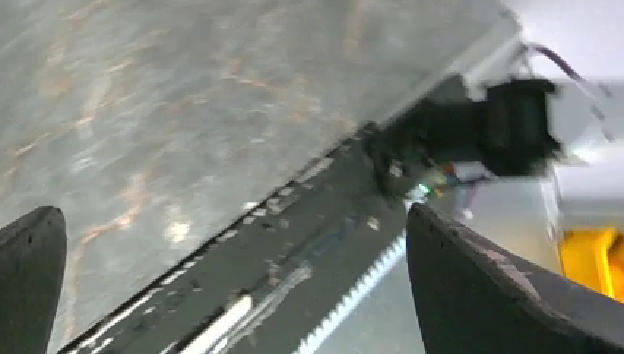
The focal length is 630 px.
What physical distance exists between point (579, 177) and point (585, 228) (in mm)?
74

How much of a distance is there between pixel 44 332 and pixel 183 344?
11.65 inches

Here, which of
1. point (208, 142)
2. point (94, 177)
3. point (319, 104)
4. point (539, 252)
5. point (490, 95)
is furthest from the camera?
point (539, 252)

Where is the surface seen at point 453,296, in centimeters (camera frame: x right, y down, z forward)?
(2.5, 2.1, 11.9)

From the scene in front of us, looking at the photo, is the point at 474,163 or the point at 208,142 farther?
the point at 474,163

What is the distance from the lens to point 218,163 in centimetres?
44.0

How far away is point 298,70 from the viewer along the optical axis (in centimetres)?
50.9

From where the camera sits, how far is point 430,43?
26.70 inches

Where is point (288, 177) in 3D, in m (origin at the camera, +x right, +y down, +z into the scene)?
(-0.020, 0.000, 0.497)

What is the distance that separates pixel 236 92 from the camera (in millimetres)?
454

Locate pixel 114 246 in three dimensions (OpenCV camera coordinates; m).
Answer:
(-0.119, 0.042, 0.373)

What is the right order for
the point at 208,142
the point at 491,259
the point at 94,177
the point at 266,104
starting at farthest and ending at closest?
the point at 266,104 → the point at 208,142 → the point at 94,177 → the point at 491,259

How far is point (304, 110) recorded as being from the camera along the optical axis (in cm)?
51.4

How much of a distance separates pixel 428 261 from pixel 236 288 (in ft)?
1.09

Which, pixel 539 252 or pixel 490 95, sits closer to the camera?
pixel 490 95

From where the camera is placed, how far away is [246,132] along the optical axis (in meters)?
0.46

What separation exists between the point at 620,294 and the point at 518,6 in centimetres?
41.5

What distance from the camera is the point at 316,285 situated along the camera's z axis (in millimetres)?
512

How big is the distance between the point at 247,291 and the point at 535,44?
58.6 centimetres

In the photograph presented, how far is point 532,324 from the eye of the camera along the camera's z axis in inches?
3.50

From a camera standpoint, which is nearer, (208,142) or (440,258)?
(440,258)

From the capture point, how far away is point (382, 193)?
0.59m

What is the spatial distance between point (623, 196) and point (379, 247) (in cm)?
47.9
